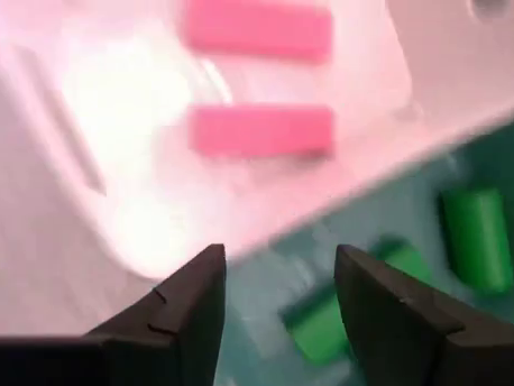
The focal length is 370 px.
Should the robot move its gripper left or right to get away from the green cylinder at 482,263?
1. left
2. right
1
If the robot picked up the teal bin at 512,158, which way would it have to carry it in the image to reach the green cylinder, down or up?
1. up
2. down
2
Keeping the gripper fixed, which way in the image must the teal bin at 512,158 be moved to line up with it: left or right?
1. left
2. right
1
